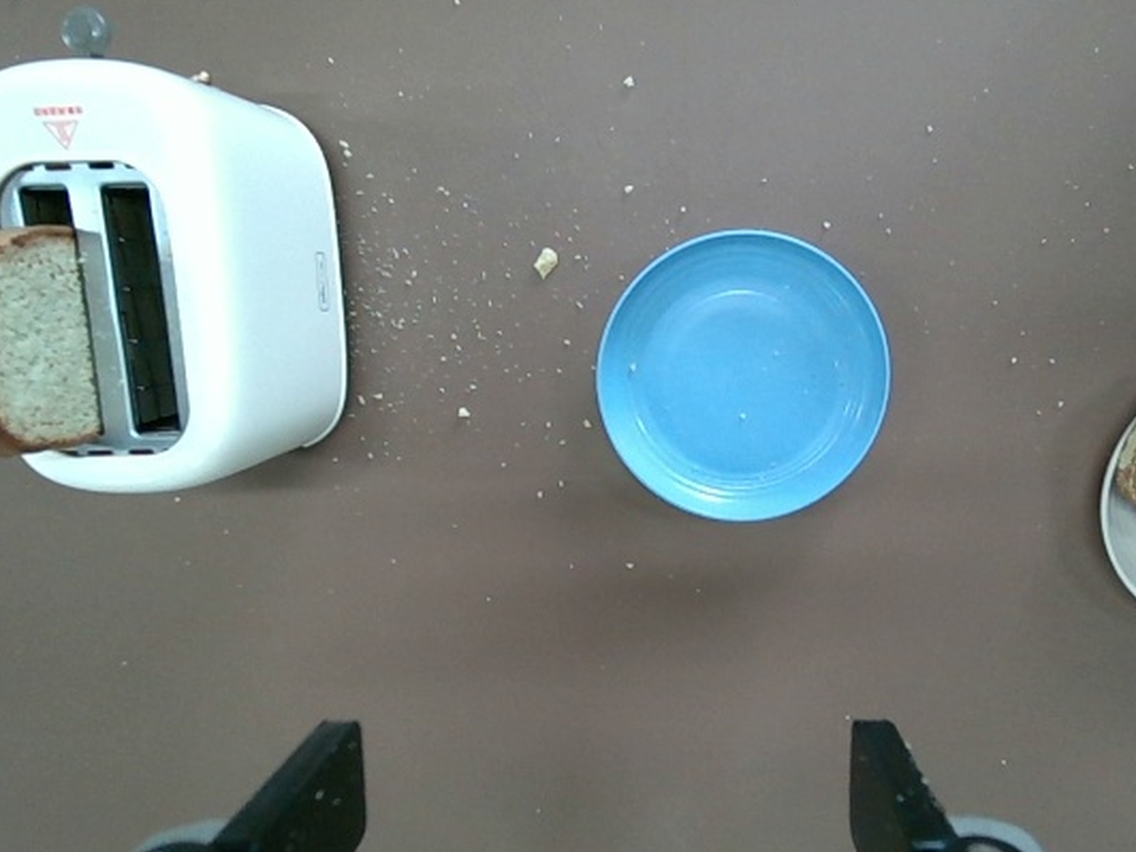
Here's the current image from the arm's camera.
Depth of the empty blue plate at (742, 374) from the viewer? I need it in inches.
22.7 in
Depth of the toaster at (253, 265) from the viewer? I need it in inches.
17.7 in
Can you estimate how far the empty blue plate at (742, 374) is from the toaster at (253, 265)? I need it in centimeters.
31.1 cm
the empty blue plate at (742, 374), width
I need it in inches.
7.8 in
